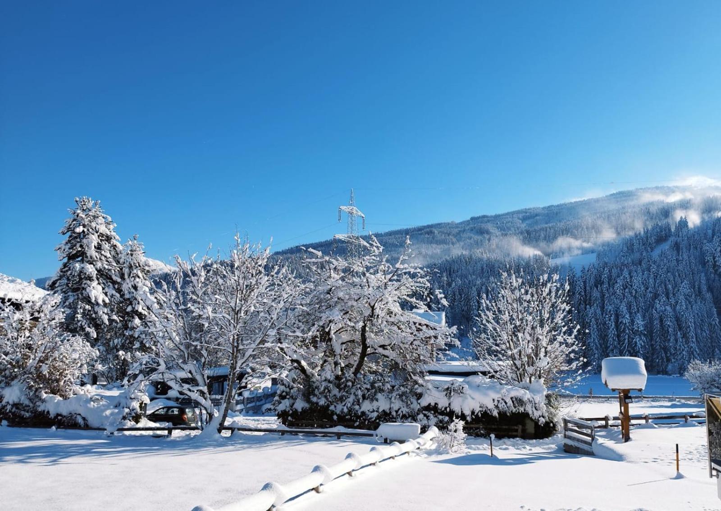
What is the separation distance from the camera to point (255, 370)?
62.6ft

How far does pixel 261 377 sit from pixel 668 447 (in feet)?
55.3

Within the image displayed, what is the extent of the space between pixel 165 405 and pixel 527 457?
718 inches

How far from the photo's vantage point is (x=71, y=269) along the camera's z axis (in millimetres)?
30750

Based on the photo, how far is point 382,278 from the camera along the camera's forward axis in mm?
22312

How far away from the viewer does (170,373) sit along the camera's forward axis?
58.9 ft

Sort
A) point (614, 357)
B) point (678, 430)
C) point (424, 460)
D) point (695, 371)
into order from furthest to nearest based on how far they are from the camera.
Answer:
point (695, 371) > point (678, 430) > point (614, 357) > point (424, 460)

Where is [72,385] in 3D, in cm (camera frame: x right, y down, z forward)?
(-1271, 575, 2112)

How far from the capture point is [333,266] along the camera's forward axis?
23.6m

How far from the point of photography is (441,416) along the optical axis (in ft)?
69.1

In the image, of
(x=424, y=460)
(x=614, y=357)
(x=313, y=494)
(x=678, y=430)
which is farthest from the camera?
(x=678, y=430)

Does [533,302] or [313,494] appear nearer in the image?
[313,494]

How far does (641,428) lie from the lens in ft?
84.5

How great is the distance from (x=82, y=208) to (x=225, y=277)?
62.4 feet

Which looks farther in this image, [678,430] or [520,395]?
[678,430]

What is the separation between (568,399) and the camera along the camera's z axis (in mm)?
27109

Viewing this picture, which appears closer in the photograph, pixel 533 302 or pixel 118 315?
pixel 533 302

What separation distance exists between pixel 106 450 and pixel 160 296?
21.0 ft

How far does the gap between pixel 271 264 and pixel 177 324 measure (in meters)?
4.93

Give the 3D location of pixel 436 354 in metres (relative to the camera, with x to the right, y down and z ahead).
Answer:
(3.84, 5.01, 24.20)

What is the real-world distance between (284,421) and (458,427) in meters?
9.03

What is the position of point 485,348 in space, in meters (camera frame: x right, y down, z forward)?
(7.72, 5.76, 29.58)

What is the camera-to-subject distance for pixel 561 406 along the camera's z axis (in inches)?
993
